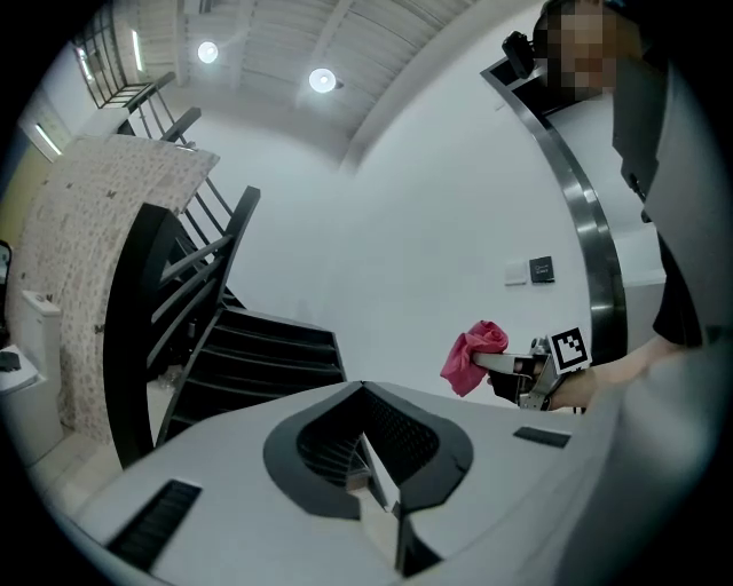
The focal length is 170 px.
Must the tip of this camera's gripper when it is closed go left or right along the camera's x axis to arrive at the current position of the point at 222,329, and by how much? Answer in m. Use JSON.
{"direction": "left", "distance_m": 1.220}

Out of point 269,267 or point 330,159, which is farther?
point 330,159

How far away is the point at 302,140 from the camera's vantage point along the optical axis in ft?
9.22

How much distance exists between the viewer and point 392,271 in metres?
1.25

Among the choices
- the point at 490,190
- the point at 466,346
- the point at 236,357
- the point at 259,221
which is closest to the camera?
the point at 466,346

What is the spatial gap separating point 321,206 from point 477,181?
2.73m

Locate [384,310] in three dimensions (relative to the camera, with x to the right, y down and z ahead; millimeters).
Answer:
(141, 151, 1207)

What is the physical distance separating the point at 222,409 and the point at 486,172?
2065 mm

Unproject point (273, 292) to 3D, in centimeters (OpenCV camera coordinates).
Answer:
(-139.8, 4.7, 247.7)

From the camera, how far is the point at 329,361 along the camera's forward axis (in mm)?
1646

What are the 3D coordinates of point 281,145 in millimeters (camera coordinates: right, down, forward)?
(-1601, -2775, 2572)

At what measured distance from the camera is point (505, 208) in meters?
0.59

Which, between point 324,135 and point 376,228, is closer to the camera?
point 376,228

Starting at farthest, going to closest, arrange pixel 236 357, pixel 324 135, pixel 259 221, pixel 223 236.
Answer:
pixel 324 135
pixel 259 221
pixel 223 236
pixel 236 357

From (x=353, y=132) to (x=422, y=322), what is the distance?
484.9 cm

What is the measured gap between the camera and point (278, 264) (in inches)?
99.73

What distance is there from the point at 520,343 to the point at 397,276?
0.83m

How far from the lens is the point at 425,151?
4.116 feet

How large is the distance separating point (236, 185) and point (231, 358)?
2683 millimetres

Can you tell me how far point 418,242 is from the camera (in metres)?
1.07

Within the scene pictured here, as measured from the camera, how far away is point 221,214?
1771mm

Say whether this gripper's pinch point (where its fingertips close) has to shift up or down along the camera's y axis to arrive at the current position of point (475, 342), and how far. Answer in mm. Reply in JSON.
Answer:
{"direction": "down", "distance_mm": 35}

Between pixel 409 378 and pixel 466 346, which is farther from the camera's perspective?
pixel 409 378

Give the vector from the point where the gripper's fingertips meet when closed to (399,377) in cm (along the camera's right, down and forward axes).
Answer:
(18.8, 44.2, 79.2)

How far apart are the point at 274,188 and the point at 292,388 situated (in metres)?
2.99

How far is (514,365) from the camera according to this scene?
0.21m

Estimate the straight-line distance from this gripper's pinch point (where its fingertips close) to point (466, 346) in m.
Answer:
0.23
